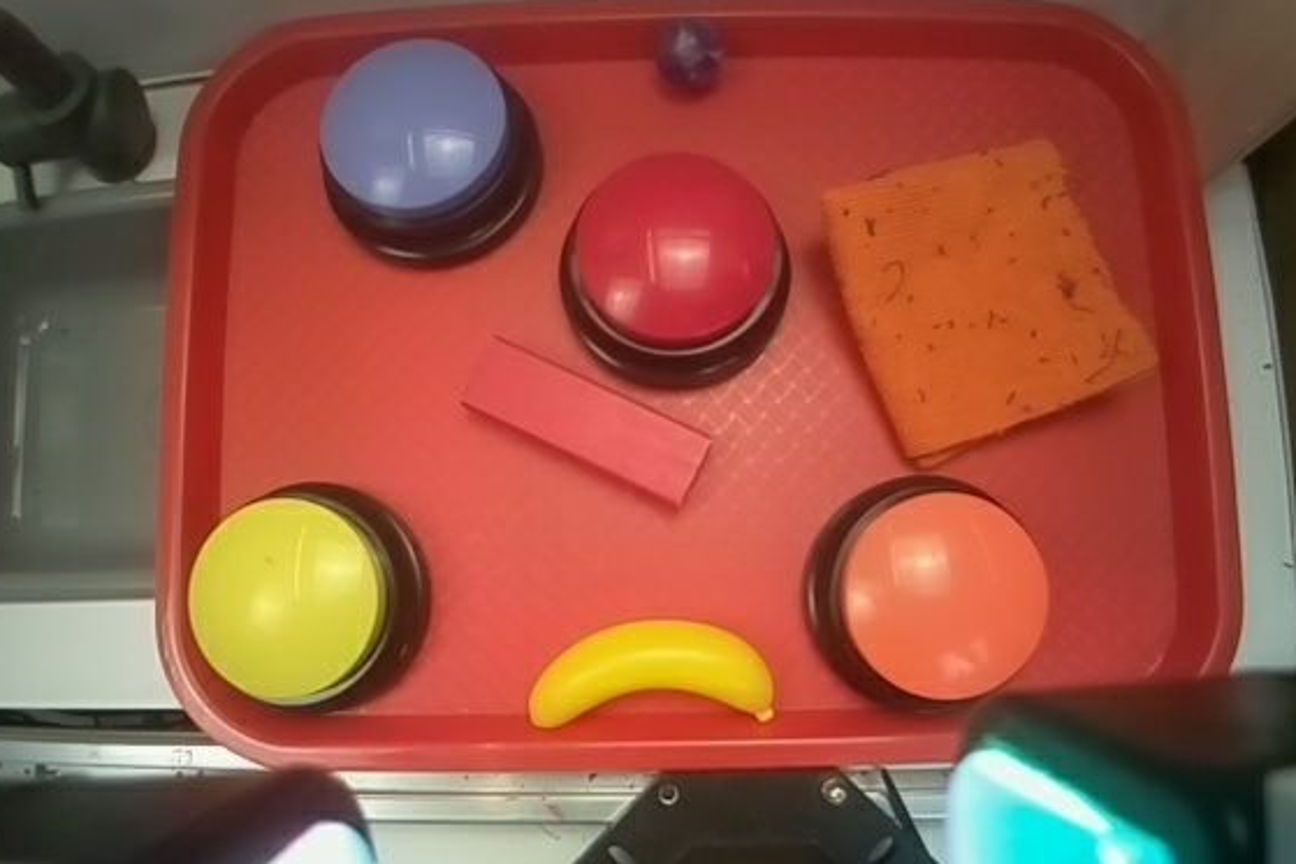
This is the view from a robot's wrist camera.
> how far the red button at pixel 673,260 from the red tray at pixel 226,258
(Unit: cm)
18.7 cm
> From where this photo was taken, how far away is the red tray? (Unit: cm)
30.3 cm
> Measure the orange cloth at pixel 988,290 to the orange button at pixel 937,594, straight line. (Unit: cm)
11.9 cm
